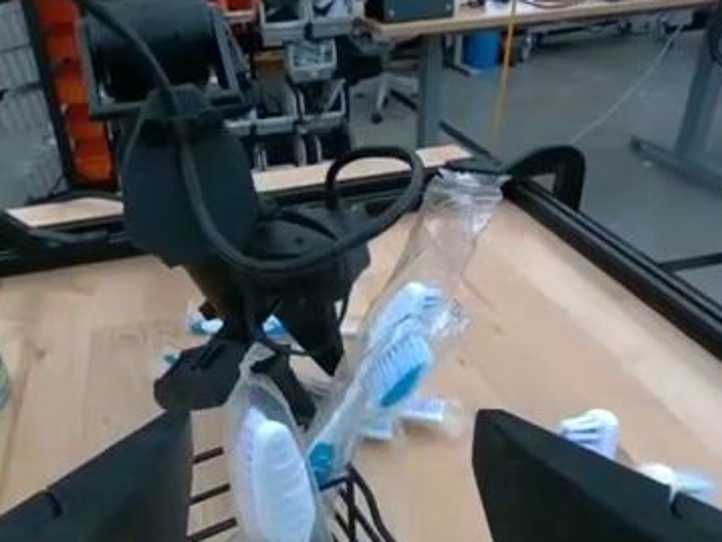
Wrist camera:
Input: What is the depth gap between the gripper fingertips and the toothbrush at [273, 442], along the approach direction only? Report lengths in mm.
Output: 39
